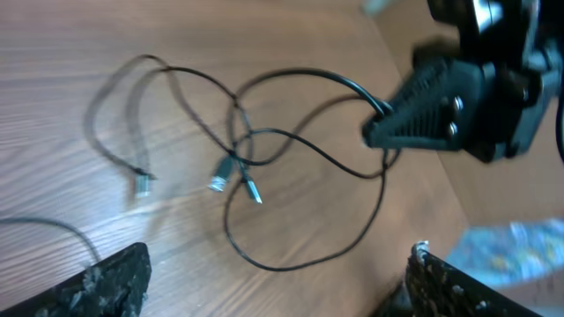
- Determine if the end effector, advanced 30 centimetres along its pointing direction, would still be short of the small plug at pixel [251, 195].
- yep
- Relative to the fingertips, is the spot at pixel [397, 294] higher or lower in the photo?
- lower
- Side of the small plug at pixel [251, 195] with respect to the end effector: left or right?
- left
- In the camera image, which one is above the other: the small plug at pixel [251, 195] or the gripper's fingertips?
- the small plug at pixel [251, 195]
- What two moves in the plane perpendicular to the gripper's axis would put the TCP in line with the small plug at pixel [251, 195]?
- left: 5.6 centimetres, down: 20.9 centimetres
